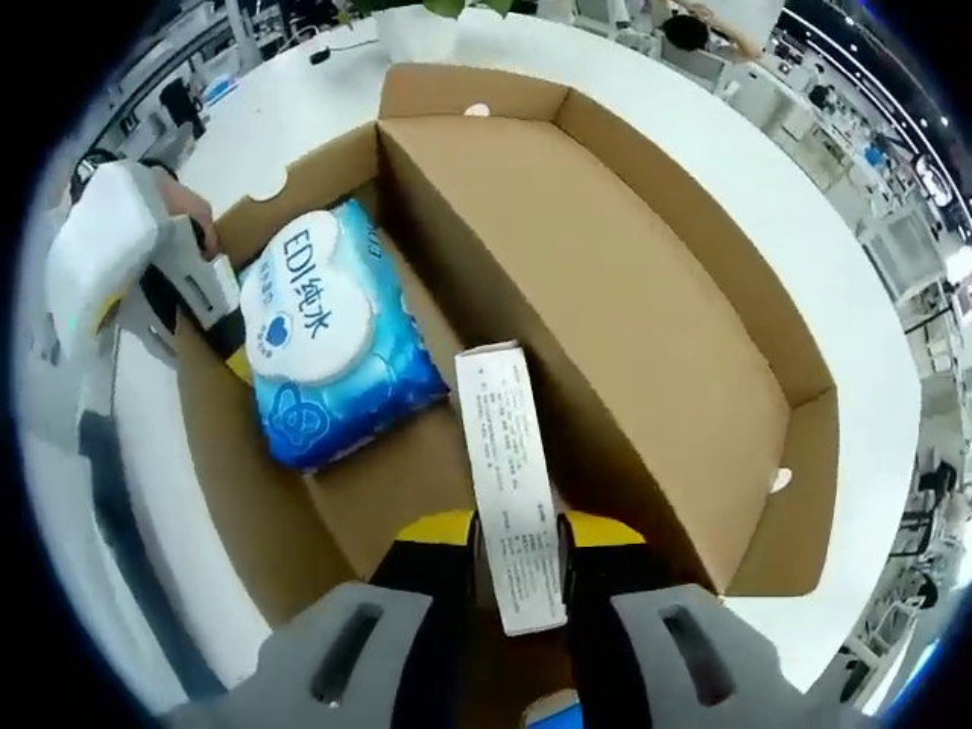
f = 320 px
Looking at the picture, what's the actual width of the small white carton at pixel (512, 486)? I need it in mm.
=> 29 mm
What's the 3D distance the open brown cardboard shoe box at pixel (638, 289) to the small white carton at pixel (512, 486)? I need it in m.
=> 0.099 m
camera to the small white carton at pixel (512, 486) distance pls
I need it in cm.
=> 11.3 cm
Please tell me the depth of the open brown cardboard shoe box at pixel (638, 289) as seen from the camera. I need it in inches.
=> 5.2 in
